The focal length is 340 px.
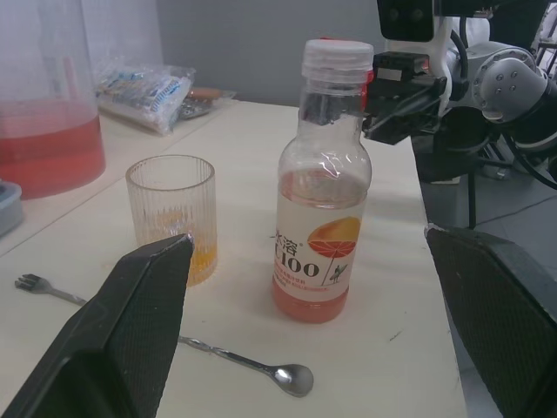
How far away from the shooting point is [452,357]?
238mm

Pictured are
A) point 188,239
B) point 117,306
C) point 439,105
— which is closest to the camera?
point 117,306

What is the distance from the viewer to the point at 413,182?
48.0cm

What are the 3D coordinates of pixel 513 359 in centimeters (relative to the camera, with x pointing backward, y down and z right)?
(-6.5, 2.9, 4.5)

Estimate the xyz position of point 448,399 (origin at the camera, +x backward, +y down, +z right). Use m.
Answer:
(-0.211, 0.118, 0.106)

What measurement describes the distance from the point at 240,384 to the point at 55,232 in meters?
0.257

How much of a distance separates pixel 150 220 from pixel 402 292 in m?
0.213

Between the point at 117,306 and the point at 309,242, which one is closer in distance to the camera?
the point at 117,306

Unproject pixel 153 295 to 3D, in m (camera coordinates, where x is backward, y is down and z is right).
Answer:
(-0.072, 0.018, -0.026)

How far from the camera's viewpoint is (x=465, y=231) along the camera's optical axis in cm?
8.8

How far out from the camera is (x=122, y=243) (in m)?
0.336

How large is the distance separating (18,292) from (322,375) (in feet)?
0.805

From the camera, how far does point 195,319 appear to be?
0.852ft

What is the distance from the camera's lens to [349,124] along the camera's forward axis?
0.206 metres

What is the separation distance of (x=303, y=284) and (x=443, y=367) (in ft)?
0.359

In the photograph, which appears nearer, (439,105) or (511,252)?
(511,252)

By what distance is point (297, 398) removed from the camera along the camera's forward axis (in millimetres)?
208

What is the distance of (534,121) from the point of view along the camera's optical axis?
317mm

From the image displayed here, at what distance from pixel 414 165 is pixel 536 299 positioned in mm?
506

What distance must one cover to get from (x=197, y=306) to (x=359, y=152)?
0.558 feet

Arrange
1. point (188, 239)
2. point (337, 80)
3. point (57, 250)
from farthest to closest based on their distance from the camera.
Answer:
1. point (57, 250)
2. point (337, 80)
3. point (188, 239)

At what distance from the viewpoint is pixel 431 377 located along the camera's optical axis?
22.4 cm

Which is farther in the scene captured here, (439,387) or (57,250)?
(57,250)
